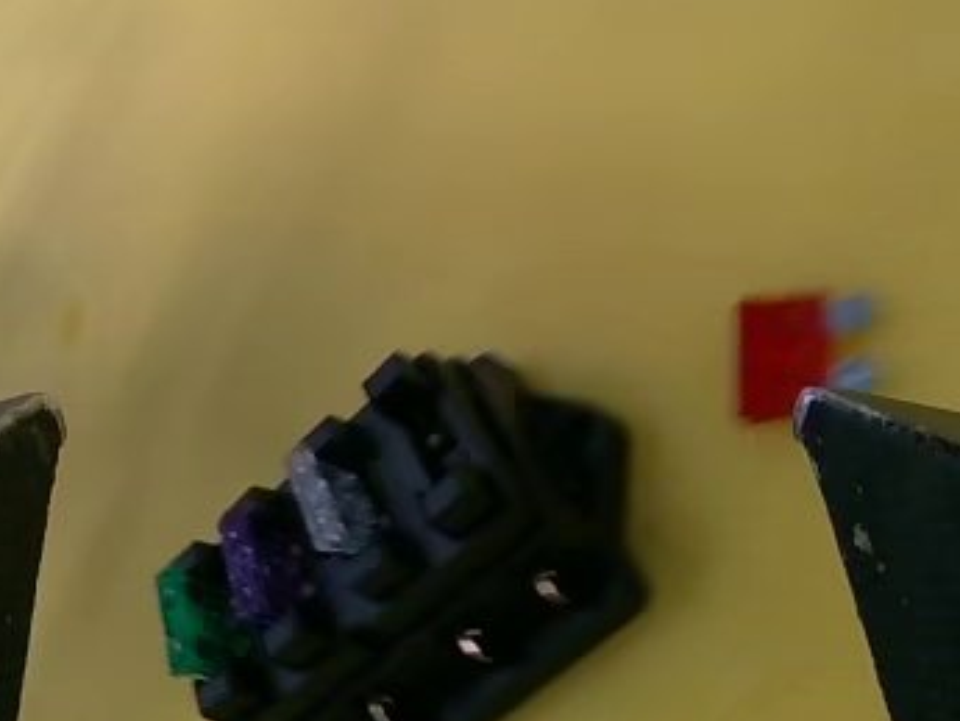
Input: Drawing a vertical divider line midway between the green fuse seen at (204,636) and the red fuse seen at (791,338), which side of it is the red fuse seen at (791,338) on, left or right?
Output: right
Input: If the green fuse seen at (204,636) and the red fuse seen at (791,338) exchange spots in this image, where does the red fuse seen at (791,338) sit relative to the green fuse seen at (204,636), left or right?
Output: left
